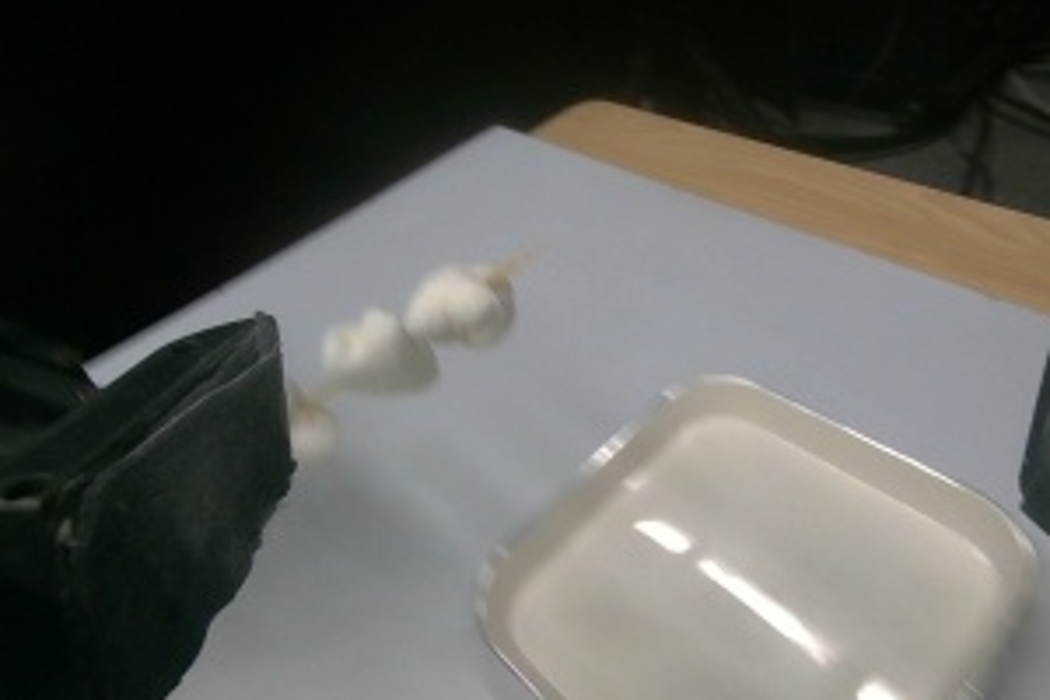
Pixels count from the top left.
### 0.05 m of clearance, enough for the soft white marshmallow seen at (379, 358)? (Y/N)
Y

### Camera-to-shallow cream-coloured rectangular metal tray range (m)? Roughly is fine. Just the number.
0.28

